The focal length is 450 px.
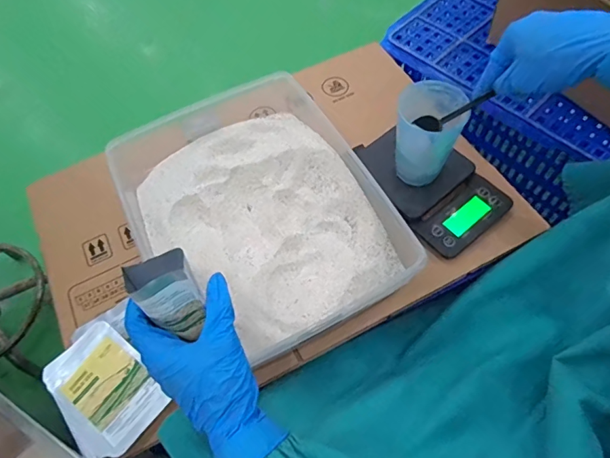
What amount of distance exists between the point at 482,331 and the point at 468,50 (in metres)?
0.499

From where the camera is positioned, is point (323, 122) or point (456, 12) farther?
point (456, 12)

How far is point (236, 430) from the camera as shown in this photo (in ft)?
1.090

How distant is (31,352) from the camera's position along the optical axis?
3.254ft

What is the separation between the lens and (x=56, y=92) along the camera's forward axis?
4.558 ft

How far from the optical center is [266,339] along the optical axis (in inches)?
18.95

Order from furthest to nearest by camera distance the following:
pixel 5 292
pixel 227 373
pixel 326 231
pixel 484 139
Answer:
1. pixel 5 292
2. pixel 484 139
3. pixel 326 231
4. pixel 227 373

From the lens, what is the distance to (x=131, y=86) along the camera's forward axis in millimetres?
1633

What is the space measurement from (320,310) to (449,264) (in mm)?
184

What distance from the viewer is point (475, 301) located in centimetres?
56.7

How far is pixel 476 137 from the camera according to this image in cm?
78.9

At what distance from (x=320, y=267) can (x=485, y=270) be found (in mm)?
218

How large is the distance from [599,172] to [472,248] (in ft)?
0.770

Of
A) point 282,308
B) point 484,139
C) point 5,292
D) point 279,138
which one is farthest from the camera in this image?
point 5,292

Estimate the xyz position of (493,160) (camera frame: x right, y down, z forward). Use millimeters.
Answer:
(336, -122, 799)

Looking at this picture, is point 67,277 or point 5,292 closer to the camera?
point 67,277

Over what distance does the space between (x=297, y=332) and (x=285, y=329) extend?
0.045 ft

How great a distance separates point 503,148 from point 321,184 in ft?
1.191

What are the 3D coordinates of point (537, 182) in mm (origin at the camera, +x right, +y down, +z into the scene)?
(389, -77, 755)

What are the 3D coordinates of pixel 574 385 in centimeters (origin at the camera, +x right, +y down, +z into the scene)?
(25.5, 14.8, 42.6)

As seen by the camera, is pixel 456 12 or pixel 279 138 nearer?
pixel 279 138

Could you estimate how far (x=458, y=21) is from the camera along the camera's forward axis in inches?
32.41

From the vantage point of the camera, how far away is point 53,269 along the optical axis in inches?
23.99
